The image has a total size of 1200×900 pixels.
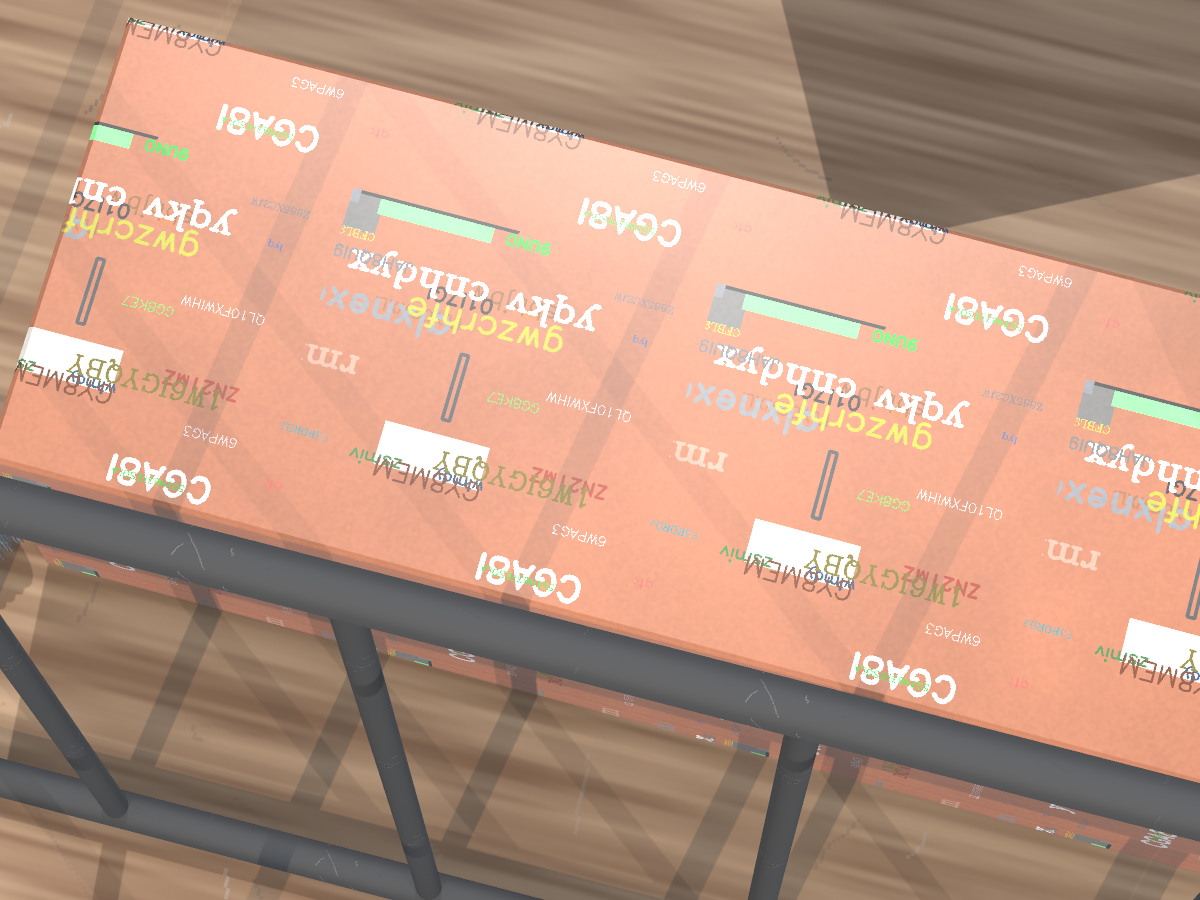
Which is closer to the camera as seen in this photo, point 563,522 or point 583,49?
point 563,522

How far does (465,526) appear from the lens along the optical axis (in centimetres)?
58.2

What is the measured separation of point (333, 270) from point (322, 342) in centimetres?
1.1

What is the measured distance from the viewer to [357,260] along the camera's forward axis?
0.59 metres

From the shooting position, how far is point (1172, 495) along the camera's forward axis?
1.913 ft

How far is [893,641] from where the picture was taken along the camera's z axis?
0.58 m

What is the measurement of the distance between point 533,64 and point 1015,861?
0.500ft

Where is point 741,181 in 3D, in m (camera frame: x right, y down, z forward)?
(0.021, -0.039, 0.595)

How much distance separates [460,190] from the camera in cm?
59.5

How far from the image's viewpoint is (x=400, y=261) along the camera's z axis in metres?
0.59

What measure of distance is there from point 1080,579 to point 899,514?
0.03 meters

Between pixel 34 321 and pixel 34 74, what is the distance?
0.09 metres

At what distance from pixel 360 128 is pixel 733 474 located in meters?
0.07

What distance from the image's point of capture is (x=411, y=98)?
59.8cm

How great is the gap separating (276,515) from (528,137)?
0.221ft

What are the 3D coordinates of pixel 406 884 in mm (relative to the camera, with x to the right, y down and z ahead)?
(-30, 67, 630)

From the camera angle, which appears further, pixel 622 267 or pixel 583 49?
pixel 583 49

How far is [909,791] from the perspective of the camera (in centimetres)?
63.6

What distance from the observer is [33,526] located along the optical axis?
42.6cm

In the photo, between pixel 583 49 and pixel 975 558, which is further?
pixel 583 49

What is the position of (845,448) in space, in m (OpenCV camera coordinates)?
(0.035, 0.000, 0.585)
